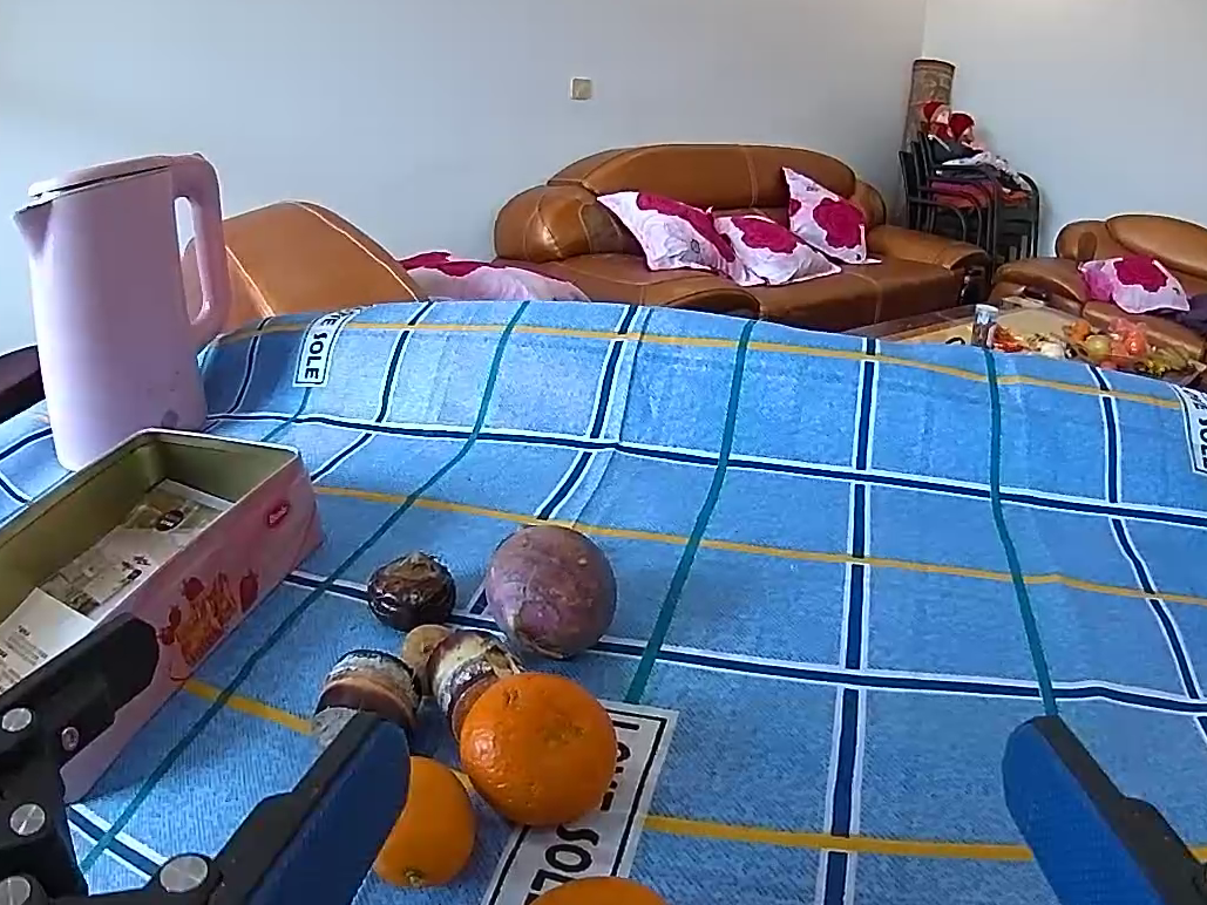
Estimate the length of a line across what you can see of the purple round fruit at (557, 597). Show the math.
Real size ≈ 5.0 cm
Edges: (507, 537), (595, 643)
Size in pixels = √((595 − 507)² + (643 − 537)²) = 138 px
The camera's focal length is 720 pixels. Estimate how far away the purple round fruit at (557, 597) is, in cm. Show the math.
Distance from the camera = focal length × real size ÷ size in pixels = 720 × 5.0 ÷ 138 = 26.1 cm
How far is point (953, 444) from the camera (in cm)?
39.7
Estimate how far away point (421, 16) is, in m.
1.870
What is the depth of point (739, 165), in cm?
279.2
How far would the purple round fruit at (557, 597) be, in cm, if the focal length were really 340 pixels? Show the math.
Distance from the camera = focal length × real size ÷ size in pixels = 340 × 5.0 ÷ 138 = 12.3 cm
